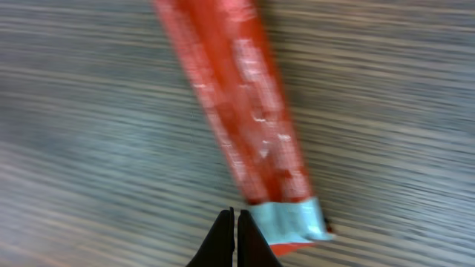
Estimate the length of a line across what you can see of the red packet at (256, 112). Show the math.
Actual size ≈ 2.8 cm
Endpoints: (215, 132), (284, 100)
Size in the image = √((284 − 215)² + (132 − 100)²) = 76 px
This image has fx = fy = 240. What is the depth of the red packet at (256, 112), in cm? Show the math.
Depth = focal length × actual size ÷ size in the image = 240 × 2.8 ÷ 76 = 8.8 cm
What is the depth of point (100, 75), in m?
0.10
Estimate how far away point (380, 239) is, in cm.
9.8
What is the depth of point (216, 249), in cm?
6.3
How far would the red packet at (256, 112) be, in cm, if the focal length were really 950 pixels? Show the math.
Depth = focal length × actual size ÷ size in the image = 950 × 2.8 ÷ 76 = 35.0 cm
